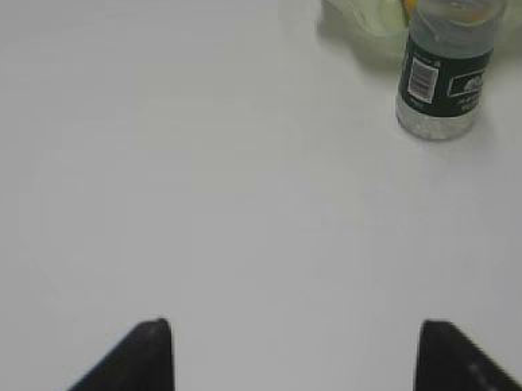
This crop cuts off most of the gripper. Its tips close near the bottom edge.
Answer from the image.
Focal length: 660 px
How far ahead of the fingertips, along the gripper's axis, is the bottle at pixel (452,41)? It's 332 millimeters.
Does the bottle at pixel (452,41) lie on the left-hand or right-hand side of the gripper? For the bottle at pixel (452,41), it's right.
